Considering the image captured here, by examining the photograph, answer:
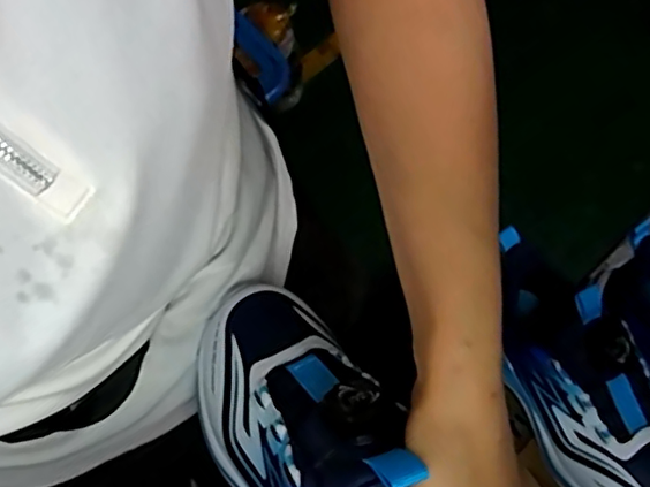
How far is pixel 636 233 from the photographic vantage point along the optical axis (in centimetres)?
50.0

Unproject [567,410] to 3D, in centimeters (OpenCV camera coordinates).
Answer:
(17.7, 12.3, 48.7)

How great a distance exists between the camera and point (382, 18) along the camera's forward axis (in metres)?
0.296

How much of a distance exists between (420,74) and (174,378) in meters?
0.214

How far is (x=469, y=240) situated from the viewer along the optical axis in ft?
0.901

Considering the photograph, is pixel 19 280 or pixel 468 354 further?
pixel 468 354

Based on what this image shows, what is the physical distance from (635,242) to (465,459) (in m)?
0.319

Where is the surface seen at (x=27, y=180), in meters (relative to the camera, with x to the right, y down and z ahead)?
(-0.090, -0.018, 0.206)

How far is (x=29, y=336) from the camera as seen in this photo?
0.204m

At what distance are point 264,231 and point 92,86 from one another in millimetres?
229

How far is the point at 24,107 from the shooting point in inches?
7.79

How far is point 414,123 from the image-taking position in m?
0.283

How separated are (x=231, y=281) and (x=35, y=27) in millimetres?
230

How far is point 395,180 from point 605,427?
29.5cm

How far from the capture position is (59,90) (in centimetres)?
19.9

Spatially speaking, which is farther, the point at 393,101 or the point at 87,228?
the point at 393,101

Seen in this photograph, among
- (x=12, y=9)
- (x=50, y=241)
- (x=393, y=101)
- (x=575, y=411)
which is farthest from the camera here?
(x=575, y=411)

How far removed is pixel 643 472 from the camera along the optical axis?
0.474m

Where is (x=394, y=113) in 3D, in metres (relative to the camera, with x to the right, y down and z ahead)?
(0.029, -0.053, 0.290)

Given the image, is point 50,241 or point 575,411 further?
point 575,411

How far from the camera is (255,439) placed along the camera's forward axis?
1.055ft

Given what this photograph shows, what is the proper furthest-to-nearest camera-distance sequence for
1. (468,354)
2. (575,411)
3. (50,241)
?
1. (575,411)
2. (468,354)
3. (50,241)

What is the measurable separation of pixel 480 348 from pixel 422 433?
40 mm
